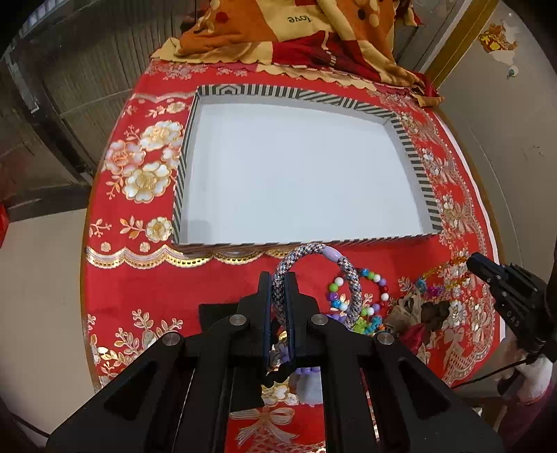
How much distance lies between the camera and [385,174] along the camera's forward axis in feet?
0.937

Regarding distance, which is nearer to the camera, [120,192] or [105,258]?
[105,258]

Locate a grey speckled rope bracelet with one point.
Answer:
(350,279)

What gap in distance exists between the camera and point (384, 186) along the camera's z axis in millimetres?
277

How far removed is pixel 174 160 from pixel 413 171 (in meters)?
0.348

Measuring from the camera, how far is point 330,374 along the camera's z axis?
1.95 inches

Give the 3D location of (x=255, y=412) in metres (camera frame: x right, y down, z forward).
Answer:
(-0.021, 0.191, 0.161)

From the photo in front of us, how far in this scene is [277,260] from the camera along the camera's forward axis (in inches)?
8.62

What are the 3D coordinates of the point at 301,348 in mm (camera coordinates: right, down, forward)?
(9, 42, 66)

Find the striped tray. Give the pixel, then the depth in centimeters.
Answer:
(278, 91), 26.8 centimeters

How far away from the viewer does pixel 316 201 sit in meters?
0.247

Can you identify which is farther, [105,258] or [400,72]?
[400,72]

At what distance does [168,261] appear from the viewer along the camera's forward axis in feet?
0.651

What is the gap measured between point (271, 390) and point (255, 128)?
1.037ft

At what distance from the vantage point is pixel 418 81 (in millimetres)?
400

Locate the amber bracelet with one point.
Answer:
(449, 267)

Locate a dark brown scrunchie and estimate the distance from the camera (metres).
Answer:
[435,310], 0.209 metres

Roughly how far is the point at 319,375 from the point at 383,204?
22.4cm

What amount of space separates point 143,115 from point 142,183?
0.418 feet

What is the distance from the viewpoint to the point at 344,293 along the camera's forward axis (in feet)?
0.717

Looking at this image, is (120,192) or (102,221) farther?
(120,192)
